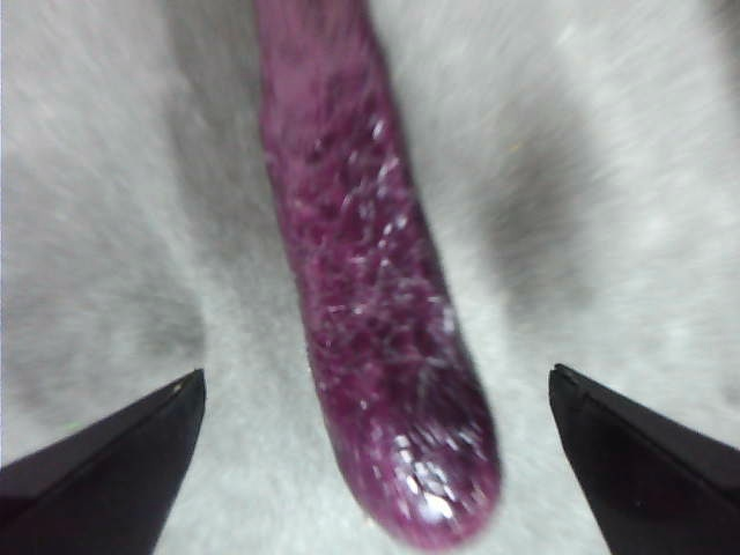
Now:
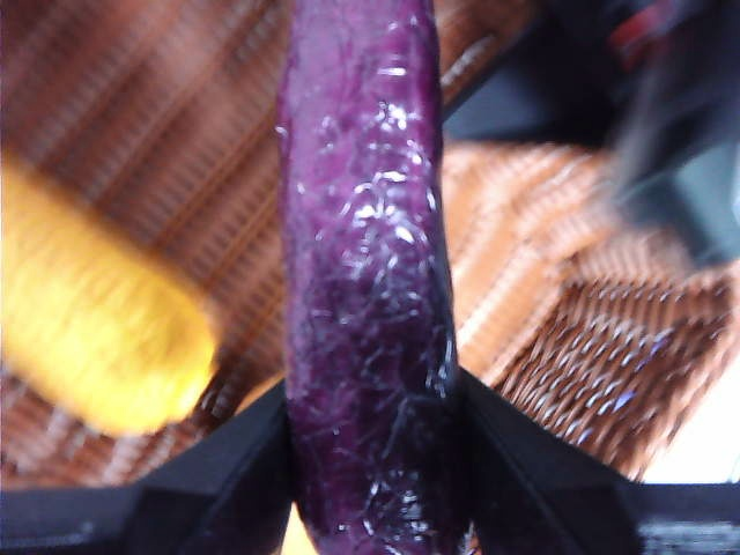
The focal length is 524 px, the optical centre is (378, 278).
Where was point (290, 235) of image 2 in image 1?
moved
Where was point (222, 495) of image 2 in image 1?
on the gripper
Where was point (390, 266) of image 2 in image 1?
moved
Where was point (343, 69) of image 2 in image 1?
moved
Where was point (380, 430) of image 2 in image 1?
moved
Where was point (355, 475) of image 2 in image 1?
moved
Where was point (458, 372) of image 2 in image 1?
on the gripper
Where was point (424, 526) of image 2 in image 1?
moved
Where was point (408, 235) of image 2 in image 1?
moved
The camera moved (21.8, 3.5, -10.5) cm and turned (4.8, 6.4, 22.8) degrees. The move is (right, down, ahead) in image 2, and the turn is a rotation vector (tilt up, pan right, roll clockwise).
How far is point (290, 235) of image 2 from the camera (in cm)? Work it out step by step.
In image 1: it moved, so can't triangulate
Depth by eye ~ 9.5 cm
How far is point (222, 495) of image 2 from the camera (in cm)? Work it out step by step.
In image 1: it moves with the camera, so can't triangulate
Depth by eye ~ 6.3 cm
